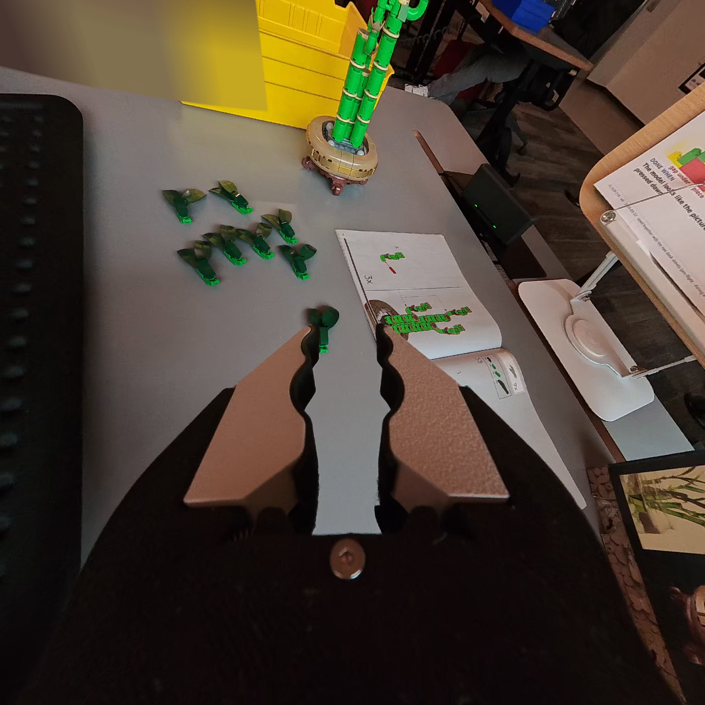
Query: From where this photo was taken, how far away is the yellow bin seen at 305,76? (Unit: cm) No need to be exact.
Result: 39 centimetres.
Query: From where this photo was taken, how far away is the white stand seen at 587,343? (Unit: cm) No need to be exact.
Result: 43 centimetres.
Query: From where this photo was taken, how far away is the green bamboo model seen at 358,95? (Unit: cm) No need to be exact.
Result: 35 centimetres.
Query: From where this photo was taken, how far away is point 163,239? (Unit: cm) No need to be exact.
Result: 29 centimetres.
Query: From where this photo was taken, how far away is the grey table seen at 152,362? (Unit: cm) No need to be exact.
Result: 24 centimetres.
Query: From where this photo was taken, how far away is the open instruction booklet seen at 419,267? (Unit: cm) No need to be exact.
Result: 40 centimetres.
